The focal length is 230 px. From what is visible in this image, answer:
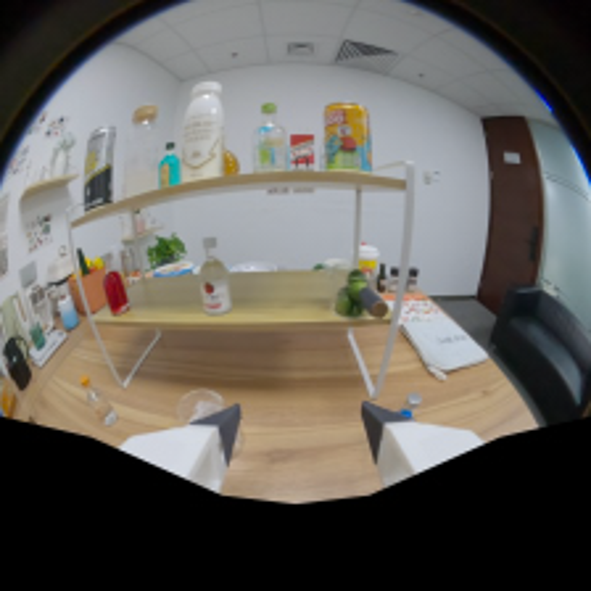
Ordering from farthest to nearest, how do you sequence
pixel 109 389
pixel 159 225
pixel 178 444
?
pixel 159 225 > pixel 109 389 > pixel 178 444

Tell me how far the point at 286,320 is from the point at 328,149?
210 millimetres

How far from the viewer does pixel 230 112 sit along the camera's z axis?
1.52 m

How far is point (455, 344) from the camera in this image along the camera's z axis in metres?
0.43

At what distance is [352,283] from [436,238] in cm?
237.3

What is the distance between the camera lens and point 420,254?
2.14 metres

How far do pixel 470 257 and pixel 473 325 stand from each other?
2.907ft

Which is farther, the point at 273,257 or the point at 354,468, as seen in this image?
the point at 273,257

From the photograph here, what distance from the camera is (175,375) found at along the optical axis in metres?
0.39

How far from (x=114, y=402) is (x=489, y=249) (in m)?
3.35

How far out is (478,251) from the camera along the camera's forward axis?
6.967 feet

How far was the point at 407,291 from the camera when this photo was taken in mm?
753

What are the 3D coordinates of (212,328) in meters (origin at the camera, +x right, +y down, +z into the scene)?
(-0.105, 0.040, 0.278)

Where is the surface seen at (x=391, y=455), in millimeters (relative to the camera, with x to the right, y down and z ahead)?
(40, 66, 73)

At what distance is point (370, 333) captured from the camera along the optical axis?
0.53m

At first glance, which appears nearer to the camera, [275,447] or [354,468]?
[354,468]

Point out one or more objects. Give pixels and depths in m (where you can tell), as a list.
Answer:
- clear glass cup (201, 404)
- yellow can (346, 135): 0.199 m
- green-capped clear bottle (270, 138)
- printed sheet (444, 339): 0.452 m
- small blue-capped bottle (407, 410)
- bare wooden counter (291, 397): 0.361 m

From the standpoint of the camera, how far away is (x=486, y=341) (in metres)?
1.57
